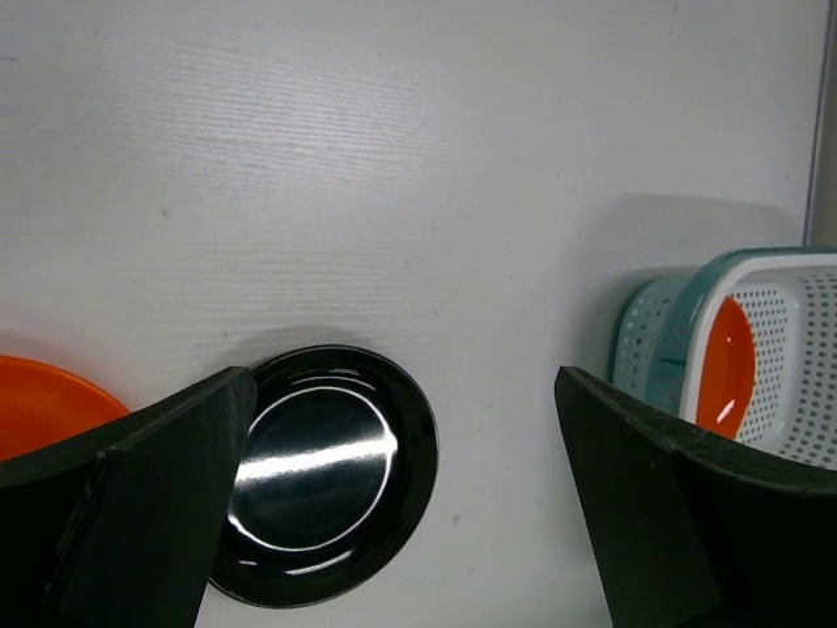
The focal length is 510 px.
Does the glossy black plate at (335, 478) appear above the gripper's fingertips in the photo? No.
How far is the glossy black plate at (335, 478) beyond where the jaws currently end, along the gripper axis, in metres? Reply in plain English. About 0.035 m along the axis.
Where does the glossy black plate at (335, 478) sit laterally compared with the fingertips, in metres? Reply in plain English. From here, 0.045 m to the left.
